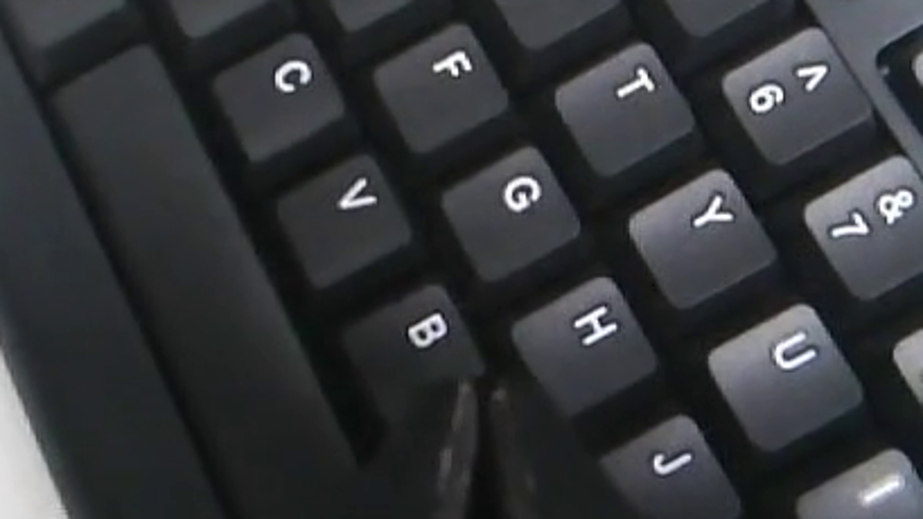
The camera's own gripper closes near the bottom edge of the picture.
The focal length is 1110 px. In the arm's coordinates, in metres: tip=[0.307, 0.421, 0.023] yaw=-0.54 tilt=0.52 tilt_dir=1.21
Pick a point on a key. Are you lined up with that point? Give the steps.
Key: pixel (66, 7)
Going straight down, the gripper lands at: (484, 504)
Offset right in the image ≈ -0.058 m
Offset up in the image ≈ 0.064 m
Image right, in the arm's axes = (cos(yaw), sin(yaw)) = (cos(-0.54), sin(-0.54)) = (0.858, -0.514)
Image up, in the arm's axes = (-sin(yaw), cos(yaw)) = (0.514, 0.858)
Move = offset right × image right + offset up × image up = -0.058 × (0.858, -0.514) + 0.064 × (0.514, 0.858) = (-0.017, 0.085) m
New position = tip + move = (0.307, 0.421) + (-0.017, 0.085) = (0.290, 0.506) m
Distance to move = √((-0.017)² + 0.085²) = 0.087 m
Lined up (within 0.02 m)? 0.087 ≥ 0.02, so no
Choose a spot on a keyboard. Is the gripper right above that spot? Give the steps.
Keyboard: pixel (357, 57)
Going straight down, the gripper lands at: (484, 504)
Offset right in the image ≈ -0.018 m
Offset up in the image ≈ 0.057 m
Image right, in the arm's axes = (cos(yaw), sin(yaw)) = (cos(-0.54), sin(-0.54)) = (0.858, -0.514)
Image up, in the arm's axes = (-sin(yaw), cos(yaw)) = (0.514, 0.858)
Move = offset right × image right + offset up × image up = -0.018 × (0.858, -0.514) + 0.057 × (0.514, 0.858) = (0.014, 0.058) m
New position = tip + move = (0.307, 0.421) + (0.014, 0.058) = (0.321, 0.479) m
Distance to move = √(0.014² + 0.058²) = 0.060 m
Lined up (within 0.02 m)? 0.060 ≥ 0.02, so no
